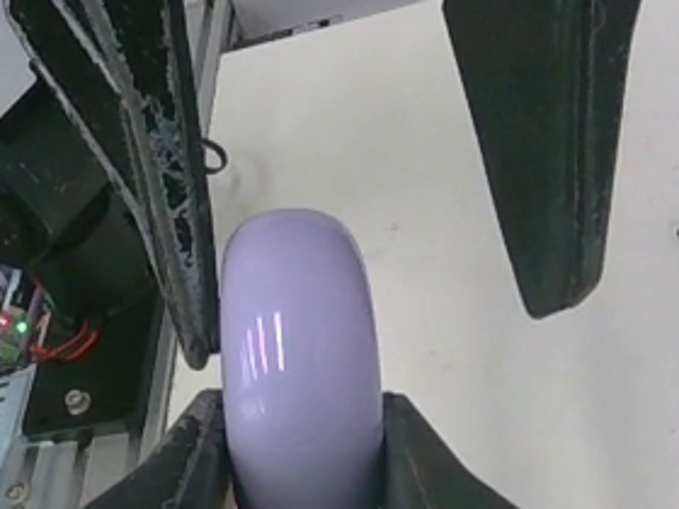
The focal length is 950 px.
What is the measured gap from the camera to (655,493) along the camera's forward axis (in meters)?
0.38

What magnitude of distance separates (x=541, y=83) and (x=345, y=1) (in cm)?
65.1

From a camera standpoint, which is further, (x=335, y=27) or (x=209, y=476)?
(x=335, y=27)

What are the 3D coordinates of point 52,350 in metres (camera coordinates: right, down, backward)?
(-0.163, 0.054, -0.529)

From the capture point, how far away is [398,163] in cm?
56.1

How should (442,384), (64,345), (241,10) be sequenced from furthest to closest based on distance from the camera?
(241,10)
(64,345)
(442,384)

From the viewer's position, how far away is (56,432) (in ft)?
1.61

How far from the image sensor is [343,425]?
114 millimetres

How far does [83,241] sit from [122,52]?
39.3 centimetres

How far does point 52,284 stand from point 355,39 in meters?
0.28

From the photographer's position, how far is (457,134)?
563 millimetres

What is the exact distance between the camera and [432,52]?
0.63 m

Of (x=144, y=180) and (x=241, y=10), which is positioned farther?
(x=241, y=10)

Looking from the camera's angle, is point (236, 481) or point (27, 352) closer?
point (236, 481)

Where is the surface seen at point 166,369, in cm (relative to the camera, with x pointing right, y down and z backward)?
(-9.3, 6.2, -50.2)

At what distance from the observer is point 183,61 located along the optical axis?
0.12 m

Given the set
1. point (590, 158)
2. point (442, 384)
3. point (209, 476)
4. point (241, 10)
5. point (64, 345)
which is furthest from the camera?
point (241, 10)

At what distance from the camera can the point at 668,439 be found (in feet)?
1.29

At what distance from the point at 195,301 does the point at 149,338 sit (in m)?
0.39

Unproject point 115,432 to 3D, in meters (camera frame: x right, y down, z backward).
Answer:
(-0.117, 0.093, -0.486)

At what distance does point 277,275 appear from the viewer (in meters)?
0.12

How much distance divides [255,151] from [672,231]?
0.27 m

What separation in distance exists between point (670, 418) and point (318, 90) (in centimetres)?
33.5
